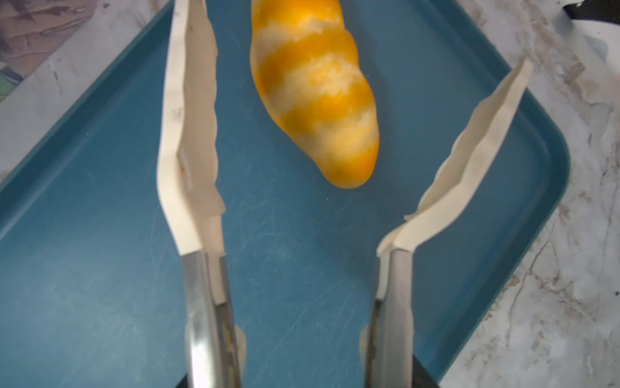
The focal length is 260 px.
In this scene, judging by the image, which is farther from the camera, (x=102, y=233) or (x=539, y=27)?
(x=539, y=27)

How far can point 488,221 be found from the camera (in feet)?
0.641

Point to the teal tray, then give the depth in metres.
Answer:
(100, 252), 0.147 metres

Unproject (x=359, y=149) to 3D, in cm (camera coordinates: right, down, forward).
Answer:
(2.6, -2.2, 14.2)

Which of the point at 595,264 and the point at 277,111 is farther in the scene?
the point at 595,264

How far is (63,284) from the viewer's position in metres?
0.144

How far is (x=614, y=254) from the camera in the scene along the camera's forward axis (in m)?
0.224

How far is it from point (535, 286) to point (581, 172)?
0.096m

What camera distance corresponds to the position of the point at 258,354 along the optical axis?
162 millimetres

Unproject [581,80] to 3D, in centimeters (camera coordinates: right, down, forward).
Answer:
(22.0, -8.6, 21.7)

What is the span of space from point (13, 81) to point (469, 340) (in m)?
0.330

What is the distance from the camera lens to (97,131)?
148mm

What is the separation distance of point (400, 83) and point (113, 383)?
0.813 feet

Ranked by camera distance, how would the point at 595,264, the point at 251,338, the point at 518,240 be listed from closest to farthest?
the point at 251,338
the point at 518,240
the point at 595,264

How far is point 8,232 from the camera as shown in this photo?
140 mm

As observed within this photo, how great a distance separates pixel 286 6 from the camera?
13.3 cm

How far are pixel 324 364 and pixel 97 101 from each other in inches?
7.89

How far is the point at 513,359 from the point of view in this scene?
206 mm
